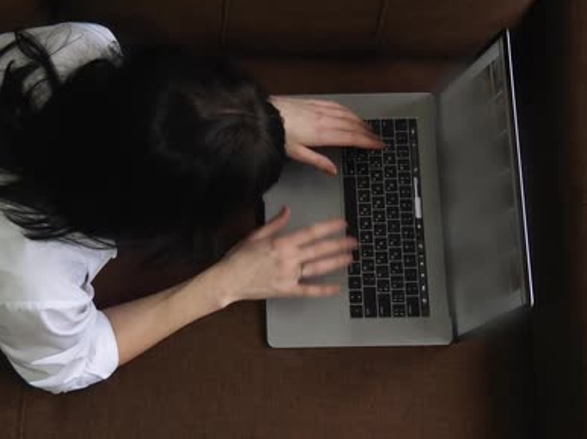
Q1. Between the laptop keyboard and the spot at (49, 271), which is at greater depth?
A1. The laptop keyboard

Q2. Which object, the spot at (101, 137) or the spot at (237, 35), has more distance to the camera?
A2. The spot at (237, 35)

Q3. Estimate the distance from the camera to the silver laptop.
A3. 141 cm

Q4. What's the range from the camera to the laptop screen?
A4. 131 cm

